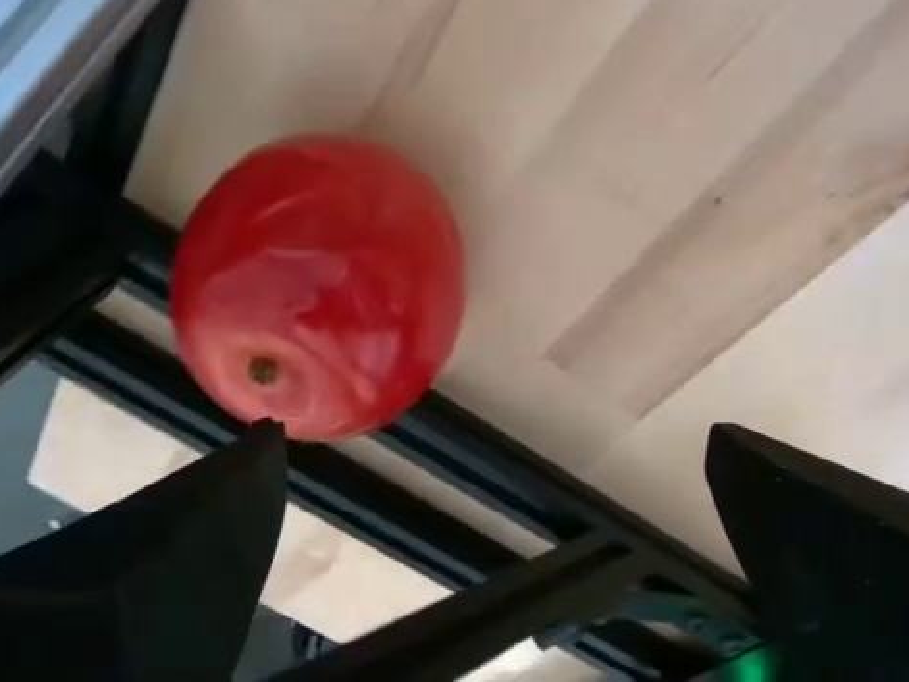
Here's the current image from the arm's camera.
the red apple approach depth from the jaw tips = 5 centimetres
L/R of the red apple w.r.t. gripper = left
